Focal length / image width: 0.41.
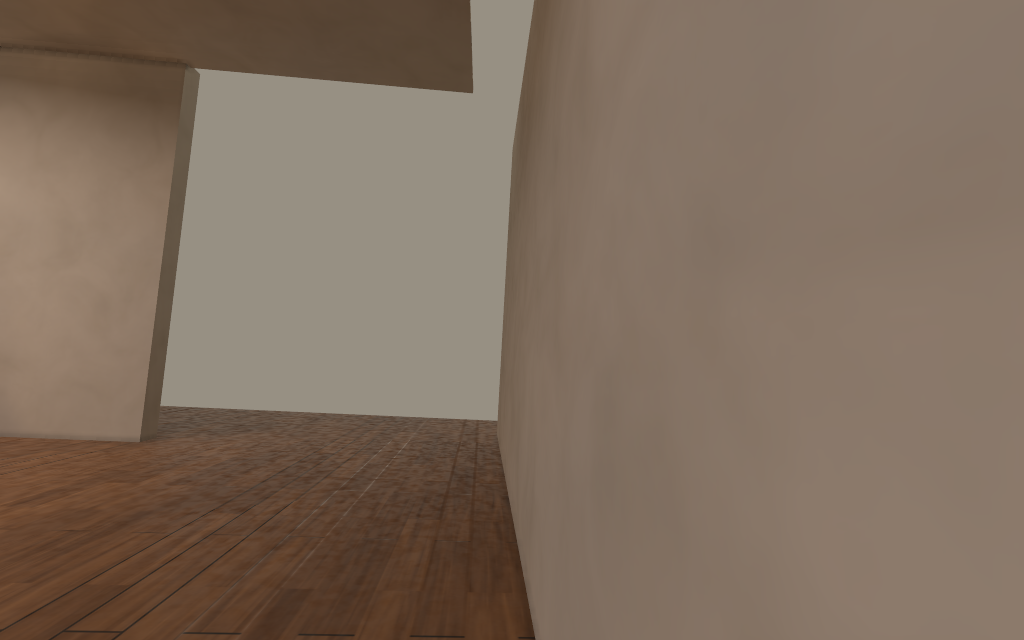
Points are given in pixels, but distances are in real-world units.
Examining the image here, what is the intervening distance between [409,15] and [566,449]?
8.917 ft

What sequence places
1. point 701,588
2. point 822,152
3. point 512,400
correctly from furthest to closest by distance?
point 512,400
point 701,588
point 822,152

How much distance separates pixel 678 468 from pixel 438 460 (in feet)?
8.625

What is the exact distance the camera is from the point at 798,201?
0.242 metres

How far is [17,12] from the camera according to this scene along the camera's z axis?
8.813ft

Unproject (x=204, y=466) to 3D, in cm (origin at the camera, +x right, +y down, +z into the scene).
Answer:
(-166.2, 79.2, 239.0)

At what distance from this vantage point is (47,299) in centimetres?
290.2

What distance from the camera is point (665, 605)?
1.234 ft

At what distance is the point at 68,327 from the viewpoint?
289.6 centimetres

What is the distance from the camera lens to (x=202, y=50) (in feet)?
9.663

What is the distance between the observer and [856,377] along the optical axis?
0.198 metres

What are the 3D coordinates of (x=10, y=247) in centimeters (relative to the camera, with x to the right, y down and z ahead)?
(-330.4, -47.8, 291.3)

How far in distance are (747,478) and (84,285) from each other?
3.996 m

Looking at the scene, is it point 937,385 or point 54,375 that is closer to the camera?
point 937,385

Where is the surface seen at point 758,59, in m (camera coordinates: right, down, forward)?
(0.160, -0.169, 0.288)

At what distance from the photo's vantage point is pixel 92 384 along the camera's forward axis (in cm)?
287.7

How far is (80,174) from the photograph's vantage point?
298.1cm

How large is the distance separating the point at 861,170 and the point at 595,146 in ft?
1.904

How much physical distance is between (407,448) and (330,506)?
4.027 feet

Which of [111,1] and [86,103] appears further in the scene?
[86,103]

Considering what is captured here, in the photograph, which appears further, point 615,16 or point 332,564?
point 332,564

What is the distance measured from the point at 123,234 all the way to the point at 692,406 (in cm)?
385.1

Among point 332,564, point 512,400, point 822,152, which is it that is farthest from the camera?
point 512,400
